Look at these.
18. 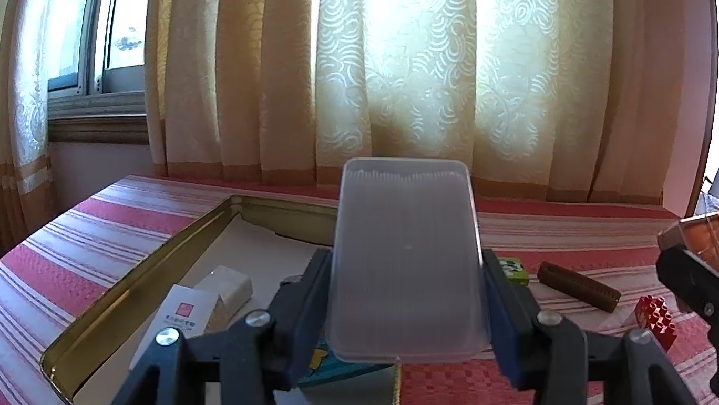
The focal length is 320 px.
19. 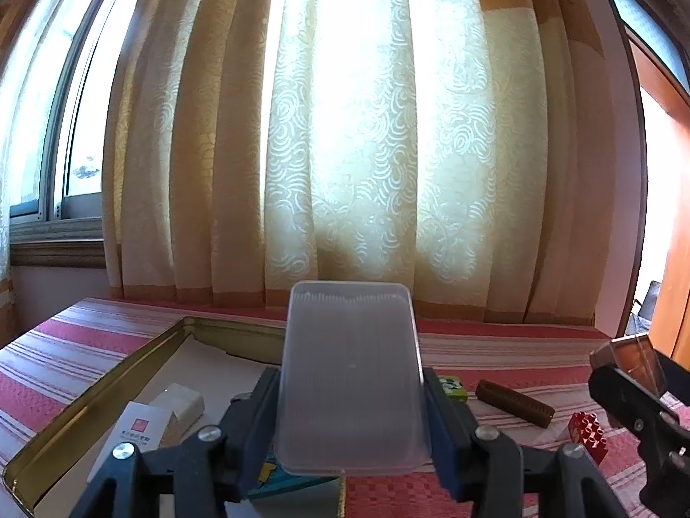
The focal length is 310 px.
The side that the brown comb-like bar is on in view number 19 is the right.
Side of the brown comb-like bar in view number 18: right.
